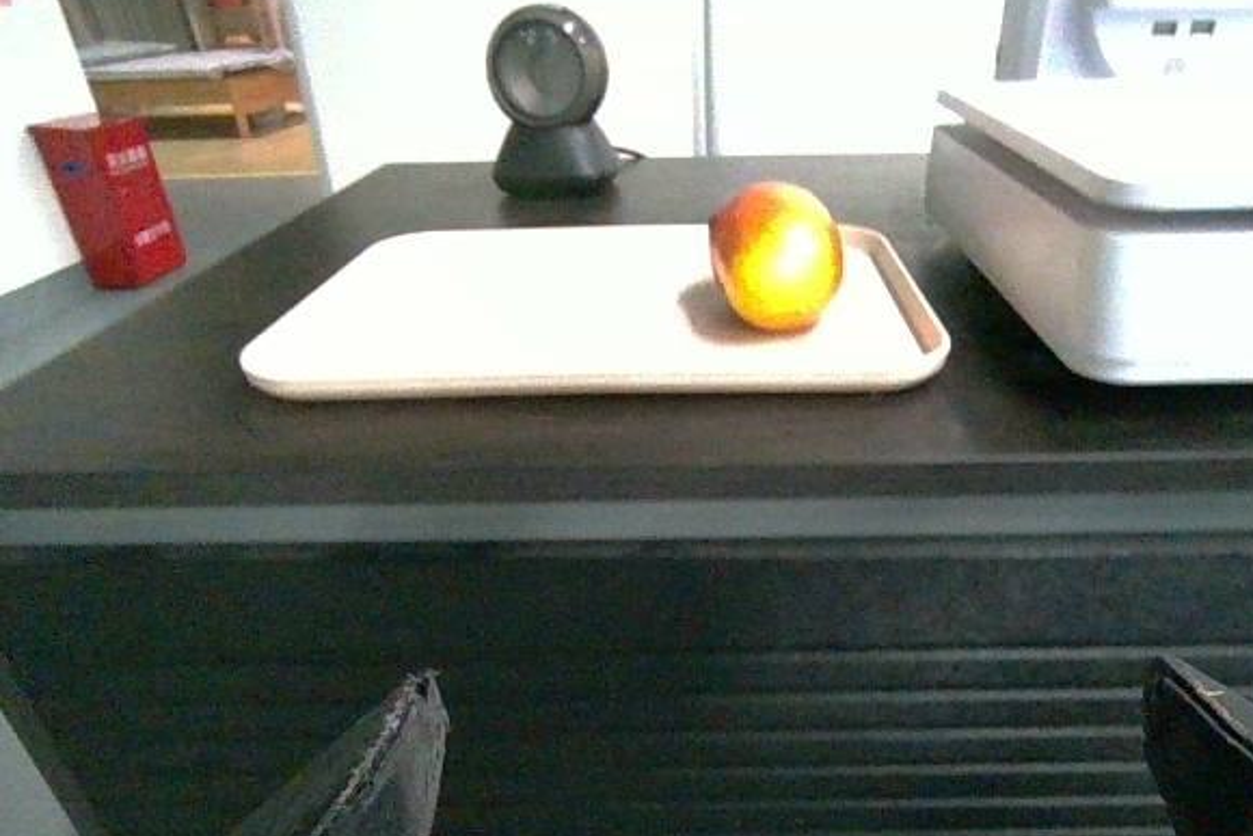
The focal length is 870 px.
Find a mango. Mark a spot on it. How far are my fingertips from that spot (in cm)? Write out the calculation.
Where the fingertips would meet: pixel (787, 689), depth ≈ 10.0 cm
Mango: pixel (776, 255), depth ≈ 38.0 cm
Ahead = object depth − fingertip depth = 38.0 − 10.0 = 28.0 cm
Right of the fingertips ≈ 1.9 cm
Down from the fingertips ≈ -12.7 cm
Distance = √(ahead² + right² + down²) = √(28.0² + 1.9² + (-12.7)²) = 30.8 cm
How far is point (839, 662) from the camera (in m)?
0.346
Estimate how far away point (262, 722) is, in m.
0.369
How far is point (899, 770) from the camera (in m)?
0.372
